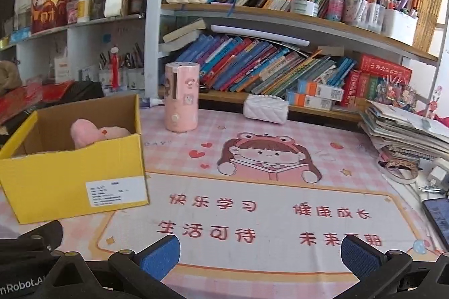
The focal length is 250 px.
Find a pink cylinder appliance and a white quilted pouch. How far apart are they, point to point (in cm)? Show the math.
Pink cylinder appliance: pixel (181, 94), depth ≈ 53.6 cm
White quilted pouch: pixel (267, 108), depth ≈ 67.6 cm
Gap in the image plane ≈ 20.1 cm
Depth gap = 67.6 - 53.6 = 14.0 cm
Distance = sqrt(gap in the image plane^2 + depth gap^2) = sqrt(20.1^2 + 14.0^2) = 24.5 cm
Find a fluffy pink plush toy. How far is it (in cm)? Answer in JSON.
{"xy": [84, 132], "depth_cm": 32.5}
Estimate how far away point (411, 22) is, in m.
0.560
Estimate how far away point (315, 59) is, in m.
0.742
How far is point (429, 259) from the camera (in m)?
0.323
